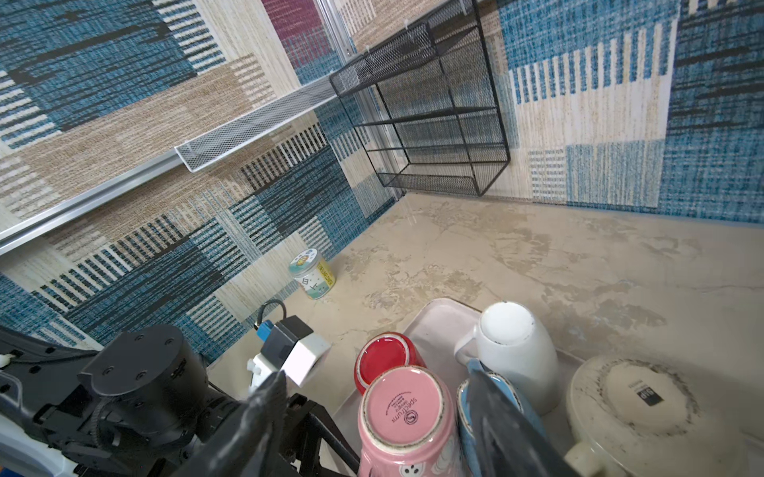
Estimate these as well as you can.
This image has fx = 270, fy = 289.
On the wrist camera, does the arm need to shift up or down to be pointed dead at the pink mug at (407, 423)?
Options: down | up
down

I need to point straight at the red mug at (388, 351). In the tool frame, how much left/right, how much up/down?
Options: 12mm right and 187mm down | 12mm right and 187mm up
12mm right and 187mm down

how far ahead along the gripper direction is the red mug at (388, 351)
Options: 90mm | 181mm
181mm

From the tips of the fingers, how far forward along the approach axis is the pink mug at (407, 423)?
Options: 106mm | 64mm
64mm

